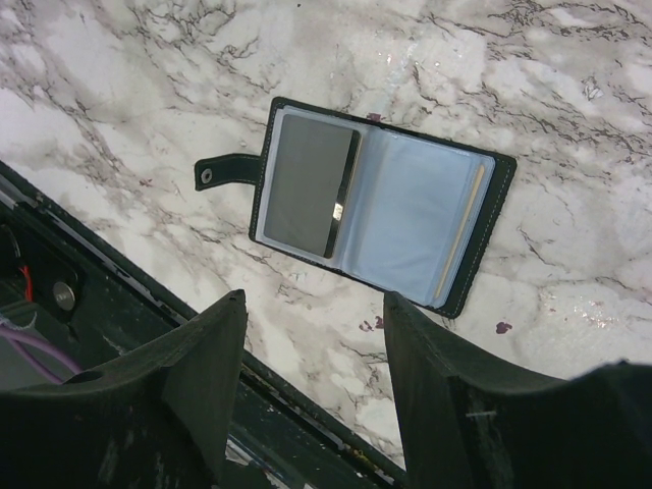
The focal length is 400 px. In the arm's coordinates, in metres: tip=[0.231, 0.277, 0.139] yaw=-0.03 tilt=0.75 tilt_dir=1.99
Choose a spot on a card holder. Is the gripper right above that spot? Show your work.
Card holder: at (385, 206)
Where the gripper would land: (388, 242)
Gap right in the image ≈ -0.003 m
Gap up in the image ≈ 0.023 m
Image right, in the arm's axes = (cos(yaw), sin(yaw)) = (cos(-0.03), sin(-0.03)) = (1.000, -0.030)
Image up, in the arm's axes = (-sin(yaw), cos(yaw)) = (0.030, 1.000)
Move = gap right × image right + gap up × image up = -0.003 × (1.000, -0.030) + 0.023 × (0.030, 1.000) = (-0.002, 0.023) m
Goal = tip + move = (0.231, 0.277) + (-0.002, 0.023) = (0.229, 0.300) m
Length of the move = √((-0.002)² + 0.023²) = 0.023 m
Lined up (within 0.02 m)? 0.023 ≥ 0.02, so no
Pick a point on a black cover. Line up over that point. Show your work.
Black cover: at (222, 167)
Where the gripper would land: (388, 242)
Gap right in the image ≈ -0.109 m
Gap up in the image ≈ 0.048 m
Image right, in the arm's axes = (cos(yaw), sin(yaw)) = (cos(-0.03), sin(-0.03)) = (1.000, -0.030)
Image up, in the arm's axes = (-sin(yaw), cos(yaw)) = (0.030, 1.000)
Move = gap right × image right + gap up × image up = -0.109 × (1.000, -0.030) + 0.048 × (0.030, 1.000) = (-0.108, 0.051) m
Goal = tip + move = (0.231, 0.277) + (-0.108, 0.051) = (0.123, 0.328) m
Length of the move = √((-0.108)² + 0.051²) = 0.119 m
Lined up to begin with (within 0.02 m)? 0.119 ≥ 0.02, so no
